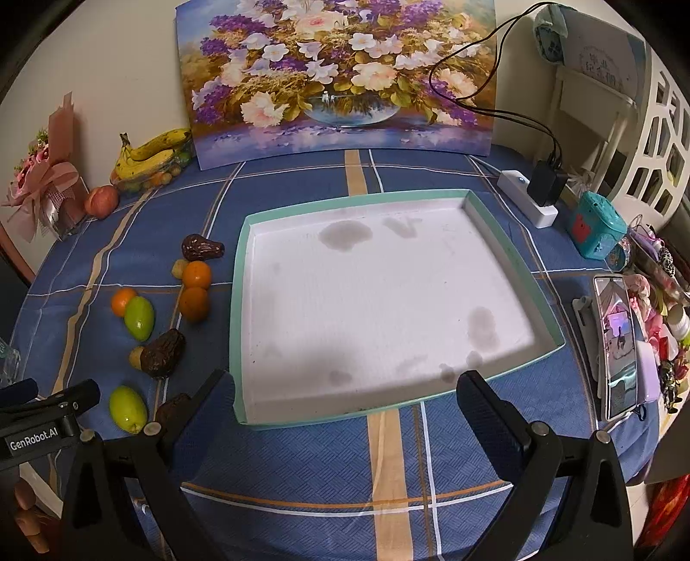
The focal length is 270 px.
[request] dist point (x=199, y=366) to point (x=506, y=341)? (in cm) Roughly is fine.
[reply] Around 29 cm.
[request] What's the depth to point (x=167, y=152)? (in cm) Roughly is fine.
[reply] Around 38 cm.
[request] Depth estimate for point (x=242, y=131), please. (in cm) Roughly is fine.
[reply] Around 38 cm.
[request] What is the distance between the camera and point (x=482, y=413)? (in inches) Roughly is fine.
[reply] Around 3 in.
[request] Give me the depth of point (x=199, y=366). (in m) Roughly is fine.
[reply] Around 0.21 m.
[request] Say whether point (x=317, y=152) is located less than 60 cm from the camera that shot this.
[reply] Yes.
